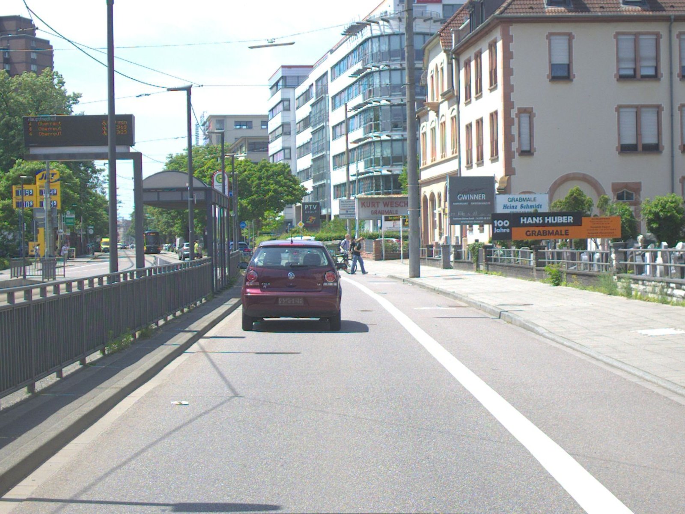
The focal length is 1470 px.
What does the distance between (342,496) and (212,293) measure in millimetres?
22951

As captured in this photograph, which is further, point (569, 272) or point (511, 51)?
point (511, 51)

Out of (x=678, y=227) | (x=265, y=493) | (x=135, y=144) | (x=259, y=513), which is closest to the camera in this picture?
(x=259, y=513)

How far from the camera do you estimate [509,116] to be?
69.3 metres

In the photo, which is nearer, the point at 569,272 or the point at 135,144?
the point at 135,144

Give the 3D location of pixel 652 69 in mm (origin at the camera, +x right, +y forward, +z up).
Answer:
(14274, 67474, 8586)

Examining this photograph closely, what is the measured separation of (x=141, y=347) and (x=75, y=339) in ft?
11.7

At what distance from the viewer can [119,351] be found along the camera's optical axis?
17.4m

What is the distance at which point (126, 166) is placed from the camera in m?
19.4

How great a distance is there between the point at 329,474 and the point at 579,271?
98.4 ft

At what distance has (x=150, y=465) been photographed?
9365 millimetres

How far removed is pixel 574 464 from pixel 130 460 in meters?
2.91

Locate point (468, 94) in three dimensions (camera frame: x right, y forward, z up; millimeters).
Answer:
(6795, 79096, 8675)

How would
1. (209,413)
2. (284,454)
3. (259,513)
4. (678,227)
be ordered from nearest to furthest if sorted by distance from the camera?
1. (259,513)
2. (284,454)
3. (209,413)
4. (678,227)

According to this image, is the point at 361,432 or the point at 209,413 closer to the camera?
the point at 361,432

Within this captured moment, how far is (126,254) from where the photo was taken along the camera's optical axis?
759 inches

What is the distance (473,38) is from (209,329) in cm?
5893

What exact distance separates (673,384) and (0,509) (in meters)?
8.46

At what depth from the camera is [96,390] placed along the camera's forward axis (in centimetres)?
1315

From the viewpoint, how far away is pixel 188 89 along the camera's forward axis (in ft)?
103

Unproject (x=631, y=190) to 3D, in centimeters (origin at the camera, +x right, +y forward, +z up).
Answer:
(1329, 6751, 301)

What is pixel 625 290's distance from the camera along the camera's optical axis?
32.2m

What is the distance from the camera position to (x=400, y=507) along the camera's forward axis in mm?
8020
